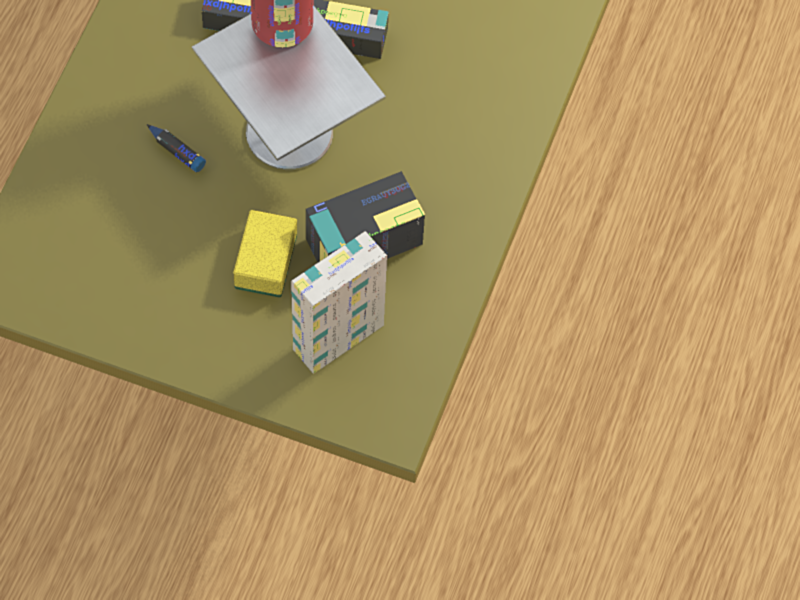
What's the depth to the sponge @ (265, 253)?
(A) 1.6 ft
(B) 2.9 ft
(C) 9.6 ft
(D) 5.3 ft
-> (C) 9.6 ft
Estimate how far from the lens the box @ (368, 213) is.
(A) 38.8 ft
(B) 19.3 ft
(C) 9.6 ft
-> (C) 9.6 ft
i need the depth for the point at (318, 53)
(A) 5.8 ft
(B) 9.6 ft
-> (B) 9.6 ft
